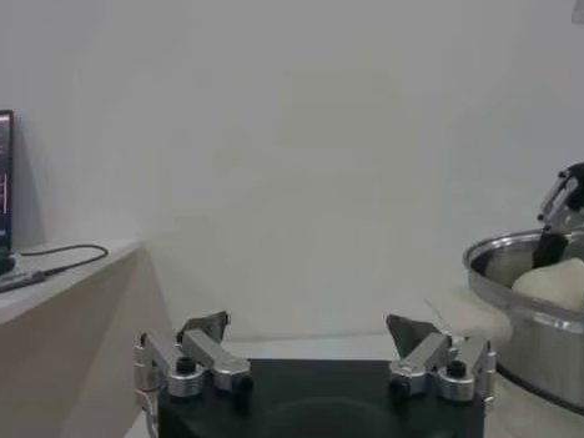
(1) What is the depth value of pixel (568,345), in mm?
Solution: I'd say 275 millimetres.
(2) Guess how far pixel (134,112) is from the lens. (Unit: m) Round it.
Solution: Around 0.70 metres.
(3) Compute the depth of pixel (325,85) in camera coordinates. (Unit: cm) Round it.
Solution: Pixel (325,85) sits about 68 centimetres away.
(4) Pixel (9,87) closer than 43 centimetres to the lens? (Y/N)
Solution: N.
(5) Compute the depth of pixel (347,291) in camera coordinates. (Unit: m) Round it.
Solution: That's 0.72 metres.
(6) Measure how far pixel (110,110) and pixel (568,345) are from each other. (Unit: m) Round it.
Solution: Around 0.72 metres, point to point.
